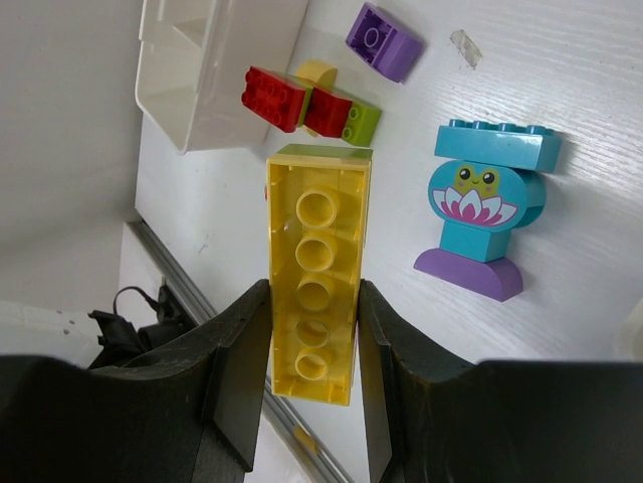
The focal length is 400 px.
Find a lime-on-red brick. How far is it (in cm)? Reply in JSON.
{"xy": [327, 115], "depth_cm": 30.7}
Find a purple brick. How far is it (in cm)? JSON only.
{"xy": [378, 39], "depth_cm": 28.6}
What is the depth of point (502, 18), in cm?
24.3
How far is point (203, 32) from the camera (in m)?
0.44
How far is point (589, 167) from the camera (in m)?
0.22
